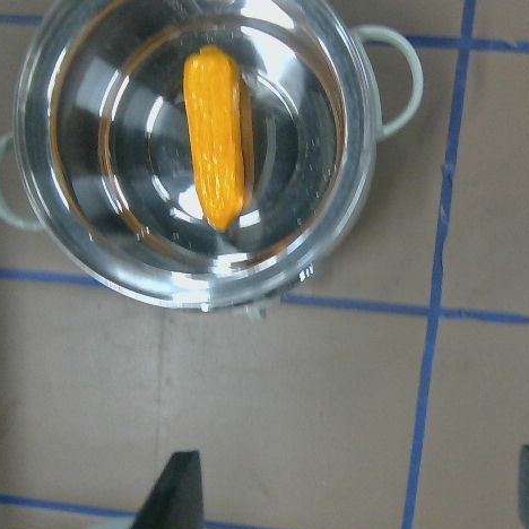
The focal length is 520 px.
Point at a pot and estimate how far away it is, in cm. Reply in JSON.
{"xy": [101, 144], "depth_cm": 39.7}
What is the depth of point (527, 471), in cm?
14.0
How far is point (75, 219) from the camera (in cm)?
36.3
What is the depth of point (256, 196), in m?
0.44
